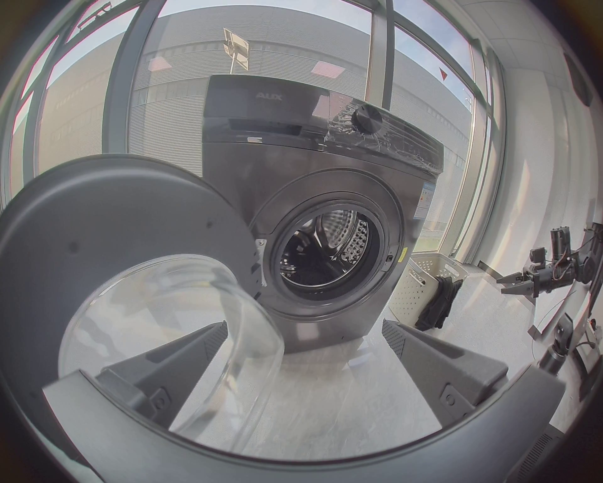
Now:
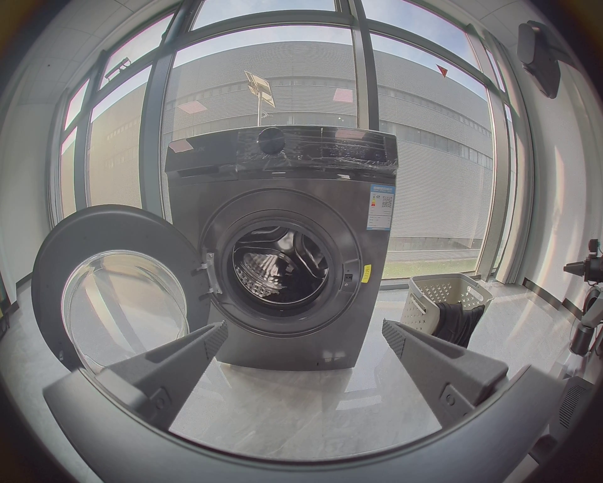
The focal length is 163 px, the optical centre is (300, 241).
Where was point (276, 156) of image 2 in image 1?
[370, 137]
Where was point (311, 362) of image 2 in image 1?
[337, 337]
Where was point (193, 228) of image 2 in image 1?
[244, 206]
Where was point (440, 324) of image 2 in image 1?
[438, 292]
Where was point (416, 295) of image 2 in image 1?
[415, 270]
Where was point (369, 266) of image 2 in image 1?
[406, 249]
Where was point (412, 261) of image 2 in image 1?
hidden
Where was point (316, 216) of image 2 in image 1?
[383, 203]
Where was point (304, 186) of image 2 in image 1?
[383, 174]
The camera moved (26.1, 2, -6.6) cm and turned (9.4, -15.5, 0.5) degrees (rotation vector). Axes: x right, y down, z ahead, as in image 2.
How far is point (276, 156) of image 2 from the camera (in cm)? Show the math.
Match in image 1: (370, 137)
Lens distortion: too large to triangulate
Estimated depth: about 32.5 cm
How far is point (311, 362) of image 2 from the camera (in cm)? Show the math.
Match in image 1: (337, 337)
Lens distortion: too large to triangulate
Estimated depth: about 53.9 cm
